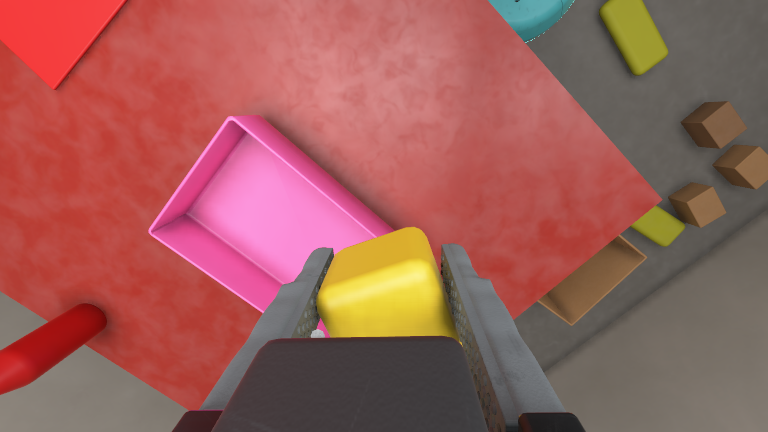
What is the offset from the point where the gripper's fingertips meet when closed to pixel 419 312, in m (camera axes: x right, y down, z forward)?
(0.011, 0.013, -0.049)

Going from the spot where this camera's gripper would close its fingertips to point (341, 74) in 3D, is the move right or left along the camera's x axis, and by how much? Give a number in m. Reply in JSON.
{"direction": "left", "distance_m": 0.066}

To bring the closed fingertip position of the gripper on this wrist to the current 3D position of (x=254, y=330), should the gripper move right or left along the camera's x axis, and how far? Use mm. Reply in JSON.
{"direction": "left", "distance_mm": 44}

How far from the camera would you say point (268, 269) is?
1.860ft

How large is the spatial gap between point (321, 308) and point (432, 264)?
46mm

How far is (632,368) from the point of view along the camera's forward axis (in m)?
1.250

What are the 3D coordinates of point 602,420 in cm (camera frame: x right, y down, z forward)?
(83.7, 78.4, 120.9)

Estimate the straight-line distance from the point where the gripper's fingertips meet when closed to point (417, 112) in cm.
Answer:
37.5

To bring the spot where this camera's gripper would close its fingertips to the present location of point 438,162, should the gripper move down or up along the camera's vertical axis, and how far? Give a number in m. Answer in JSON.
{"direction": "up", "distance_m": 0.110}

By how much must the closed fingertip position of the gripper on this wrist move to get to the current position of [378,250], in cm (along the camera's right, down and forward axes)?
(-0.4, -0.8, -2.8)

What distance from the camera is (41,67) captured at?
480 mm

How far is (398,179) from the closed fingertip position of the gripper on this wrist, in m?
0.366

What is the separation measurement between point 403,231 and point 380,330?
0.047 m

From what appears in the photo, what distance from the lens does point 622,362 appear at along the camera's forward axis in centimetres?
129.3

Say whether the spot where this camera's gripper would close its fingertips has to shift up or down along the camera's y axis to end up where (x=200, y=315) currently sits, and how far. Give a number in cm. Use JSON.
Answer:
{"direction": "down", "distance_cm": 17.0}

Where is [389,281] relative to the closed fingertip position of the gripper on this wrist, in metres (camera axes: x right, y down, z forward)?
(0.000, 0.001, -0.051)

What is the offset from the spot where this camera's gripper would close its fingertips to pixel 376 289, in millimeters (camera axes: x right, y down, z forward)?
(-5, 4, -50)

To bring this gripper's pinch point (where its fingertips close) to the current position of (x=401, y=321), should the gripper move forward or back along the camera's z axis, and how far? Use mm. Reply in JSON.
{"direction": "back", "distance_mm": 47}

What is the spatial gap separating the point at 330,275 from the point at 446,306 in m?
0.049

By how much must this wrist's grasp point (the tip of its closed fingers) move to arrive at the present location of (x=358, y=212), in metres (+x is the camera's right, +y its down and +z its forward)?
(-0.040, -0.029, 0.306)
